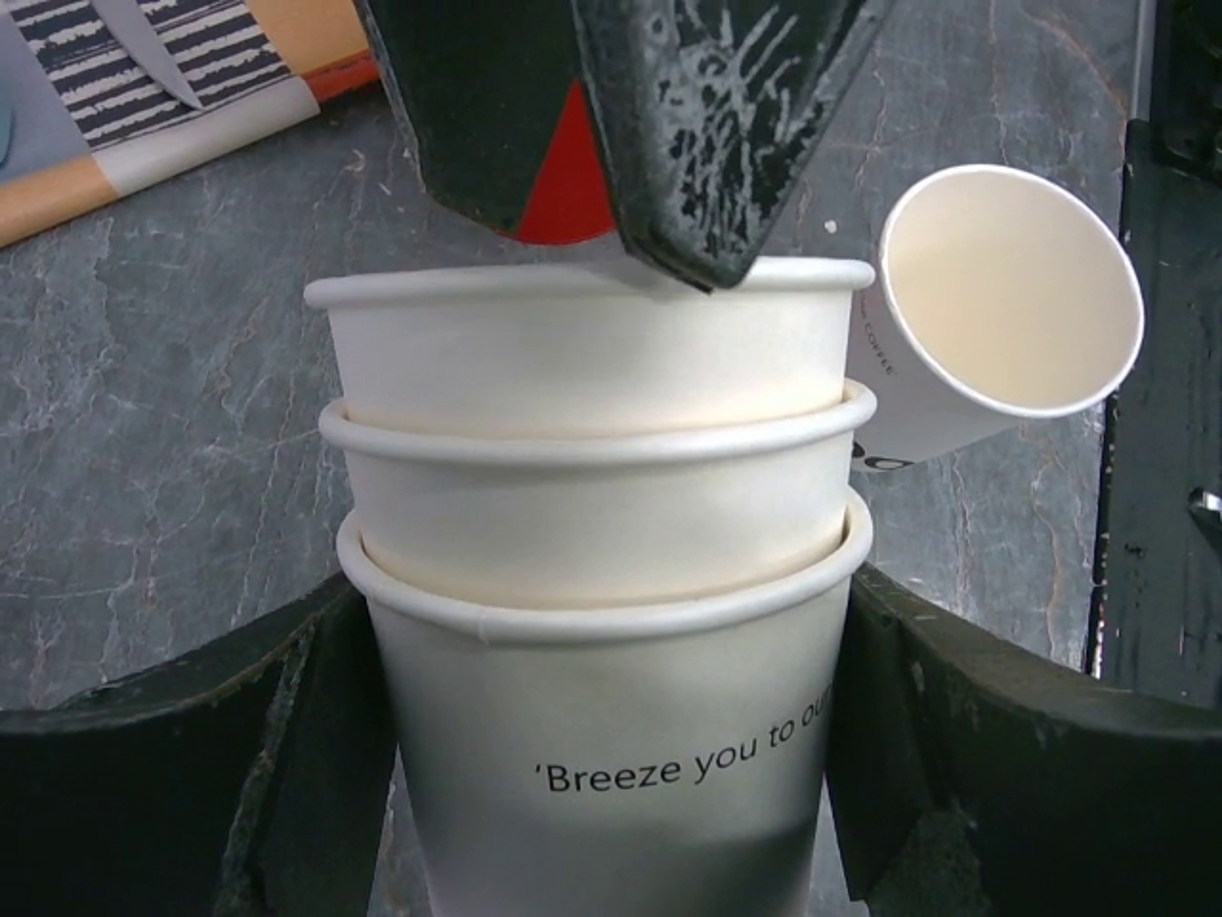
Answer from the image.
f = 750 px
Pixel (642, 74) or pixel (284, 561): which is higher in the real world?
Pixel (642, 74)
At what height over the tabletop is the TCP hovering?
About 15 centimetres
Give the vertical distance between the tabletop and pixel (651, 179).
About 25 centimetres
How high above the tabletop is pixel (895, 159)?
About 0 centimetres
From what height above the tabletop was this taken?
About 30 centimetres
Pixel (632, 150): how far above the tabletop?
About 25 centimetres
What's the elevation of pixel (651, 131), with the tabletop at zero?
About 25 centimetres
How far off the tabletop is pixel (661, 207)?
About 25 centimetres
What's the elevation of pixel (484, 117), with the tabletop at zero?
About 22 centimetres
